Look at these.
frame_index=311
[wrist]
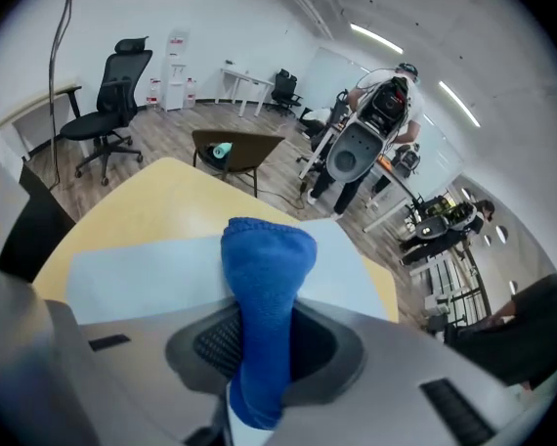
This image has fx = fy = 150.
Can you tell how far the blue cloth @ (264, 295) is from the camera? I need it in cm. 8
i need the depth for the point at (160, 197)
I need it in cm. 20
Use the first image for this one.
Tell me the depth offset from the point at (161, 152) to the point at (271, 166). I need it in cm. 62
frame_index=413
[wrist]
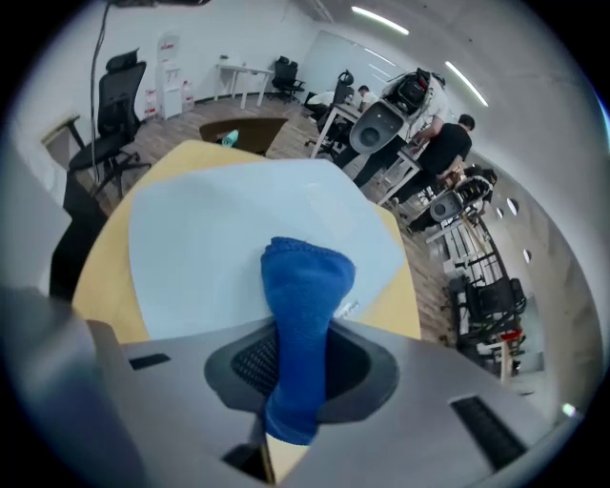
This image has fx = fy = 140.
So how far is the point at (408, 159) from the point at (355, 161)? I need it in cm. 131
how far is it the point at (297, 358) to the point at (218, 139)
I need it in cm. 109
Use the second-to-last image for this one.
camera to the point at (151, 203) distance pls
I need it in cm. 19
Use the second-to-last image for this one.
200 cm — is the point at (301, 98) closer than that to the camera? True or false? False.
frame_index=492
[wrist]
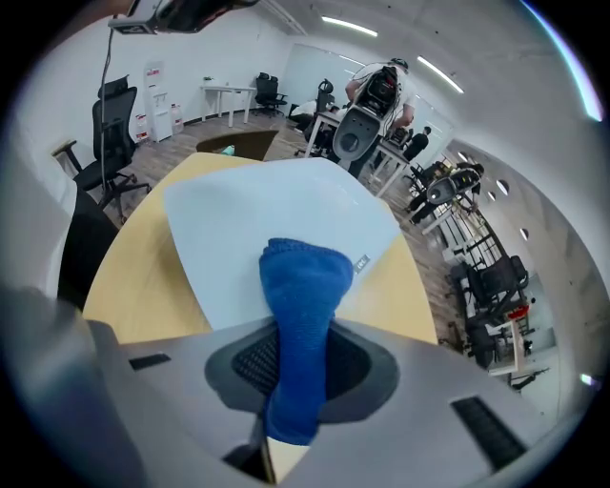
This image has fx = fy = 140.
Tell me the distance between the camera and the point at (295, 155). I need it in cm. 208
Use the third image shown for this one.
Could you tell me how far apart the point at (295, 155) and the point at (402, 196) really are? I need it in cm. 252
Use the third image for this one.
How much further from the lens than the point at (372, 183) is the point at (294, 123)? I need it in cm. 83
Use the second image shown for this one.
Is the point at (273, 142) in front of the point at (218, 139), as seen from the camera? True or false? False.
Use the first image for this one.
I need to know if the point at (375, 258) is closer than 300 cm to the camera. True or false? True.
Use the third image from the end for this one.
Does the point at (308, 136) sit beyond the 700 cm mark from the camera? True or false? False.
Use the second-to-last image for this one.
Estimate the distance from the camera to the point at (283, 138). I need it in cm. 187
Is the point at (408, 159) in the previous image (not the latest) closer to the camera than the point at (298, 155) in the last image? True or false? True.
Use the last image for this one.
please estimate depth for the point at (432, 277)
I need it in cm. 158
